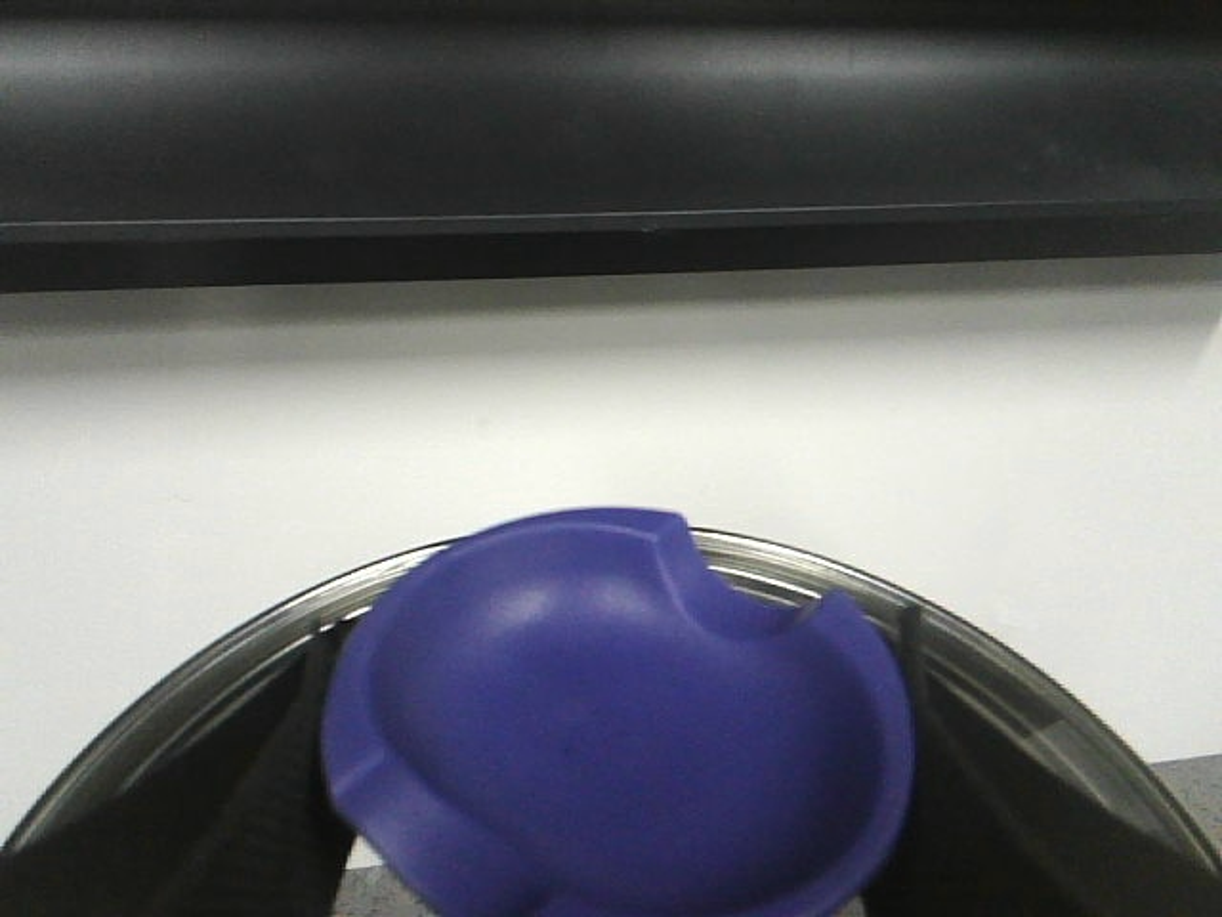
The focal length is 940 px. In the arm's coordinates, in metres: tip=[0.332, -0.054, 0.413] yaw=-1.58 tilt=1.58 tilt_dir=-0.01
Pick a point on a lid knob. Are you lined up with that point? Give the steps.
Lid knob: at (611, 736)
Where the gripper would land if lowered vertically: (608, 688)
Error right in the image ~ 0.000 m
Error up in the image ~ -0.013 m
Image right, in the arm's axes = (cos(yaw), sin(yaw)) = (cos(-1.58), sin(-1.58)) = (-0.009, -1.000)
Image up, in the arm's axes = (-sin(yaw), cos(yaw)) = (1.000, -0.009)
Move = error right * image right + error up * image up = 0.000 * (-0.009, -1.000) + (-0.013) * (1.000, -0.009) = (-0.013, 0.000) m
Goal = tip + move = (0.332, -0.054) + (-0.013, 0.000) = (0.319, -0.054) m
Length of the move = sqrt((-0.013)**2 + 0.000**2) = 0.013 m
Lined up (within 0.02 m)? 0.013 < 0.02, so yes
